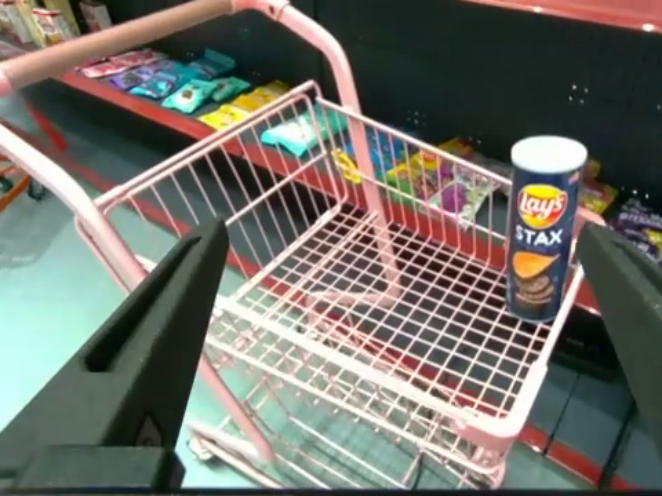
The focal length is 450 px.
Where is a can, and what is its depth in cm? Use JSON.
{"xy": [548, 157], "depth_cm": 42.2}
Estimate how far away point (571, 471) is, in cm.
93.6
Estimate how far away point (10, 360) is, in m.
1.302
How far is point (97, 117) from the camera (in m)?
2.057
